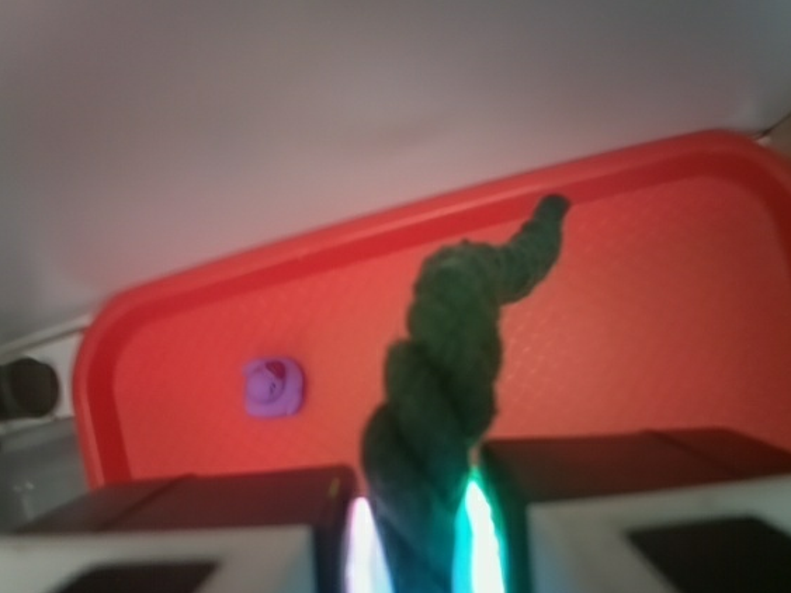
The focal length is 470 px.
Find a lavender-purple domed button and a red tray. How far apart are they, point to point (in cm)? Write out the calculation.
Lavender-purple domed button: pixel (273, 380), depth ≈ 22.8 cm
Red tray: pixel (689, 309), depth ≈ 22.2 cm
Gap in the image plane ≈ 20.7 cm
Depth gap = 22.8 - 22.2 = 0.6 cm
Straight-line distance = sqrt(gap in the image plane^2 + depth gap^2) = sqrt(20.7^2 + 0.6^2) = 20.7 cm
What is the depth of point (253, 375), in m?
0.228
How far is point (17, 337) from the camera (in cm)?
25.0
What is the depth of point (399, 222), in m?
0.218
